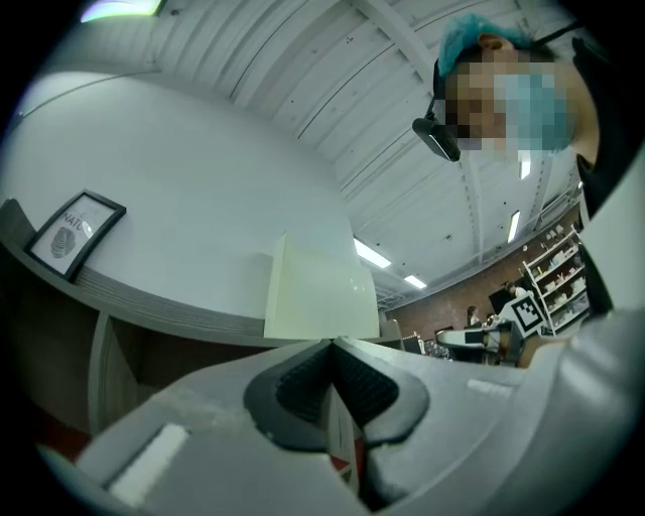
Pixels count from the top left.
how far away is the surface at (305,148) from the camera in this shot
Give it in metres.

roughly 1.167 metres

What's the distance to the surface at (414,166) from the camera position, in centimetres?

roughly 146.3 centimetres

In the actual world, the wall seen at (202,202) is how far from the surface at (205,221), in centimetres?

roughly 6.8 centimetres

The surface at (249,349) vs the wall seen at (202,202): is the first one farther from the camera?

nope

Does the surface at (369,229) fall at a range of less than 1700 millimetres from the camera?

nope

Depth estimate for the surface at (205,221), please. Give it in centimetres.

roughly 30.6 centimetres

